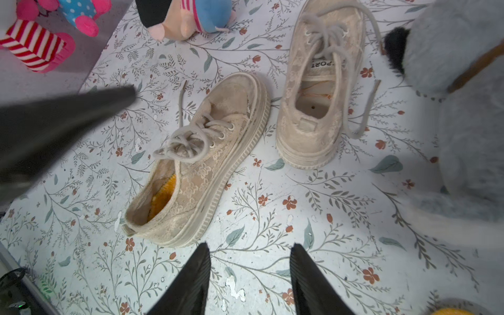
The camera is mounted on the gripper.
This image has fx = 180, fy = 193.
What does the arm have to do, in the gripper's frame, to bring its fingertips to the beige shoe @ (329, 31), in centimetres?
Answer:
8.6 centimetres right / 11.4 centimetres up / 16.6 centimetres forward.
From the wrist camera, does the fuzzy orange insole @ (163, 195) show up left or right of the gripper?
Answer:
Left.
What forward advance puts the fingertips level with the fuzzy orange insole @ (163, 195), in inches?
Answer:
4.6 inches.
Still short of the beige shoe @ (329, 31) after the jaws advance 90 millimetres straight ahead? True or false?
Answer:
True.
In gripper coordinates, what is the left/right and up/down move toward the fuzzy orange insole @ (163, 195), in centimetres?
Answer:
11.2 centimetres left / 5.7 centimetres down.
